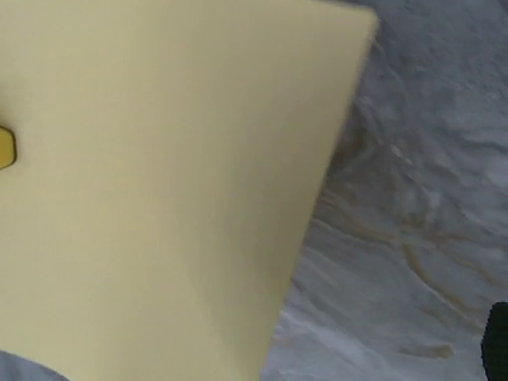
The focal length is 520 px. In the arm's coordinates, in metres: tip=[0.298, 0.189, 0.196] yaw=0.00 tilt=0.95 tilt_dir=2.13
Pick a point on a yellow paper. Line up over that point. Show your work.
Yellow paper: at (171, 100)
Where the gripper would land: (476, 311)
Offset right in the image: about -0.069 m
Offset up in the image: about 0.079 m
Image right, in the arm's axes = (cos(yaw), sin(yaw)) = (cos(0.00), sin(0.00)) = (1.000, 0.000)
Image up, in the arm's axes = (-sin(yaw), cos(yaw)) = (0.000, 1.000)
Move = offset right * image right + offset up * image up = -0.069 * (1.000, 0.000) + 0.079 * (0.000, 1.000) = (-0.069, 0.079) m
Goal = tip + move = (0.298, 0.189) + (-0.069, 0.079) = (0.229, 0.268) m
Length of the move = sqrt((-0.069)^2 + 0.079^2) = 0.105 m
Lined up to begin with (within 0.02 m)? 0.105 >= 0.02, so no
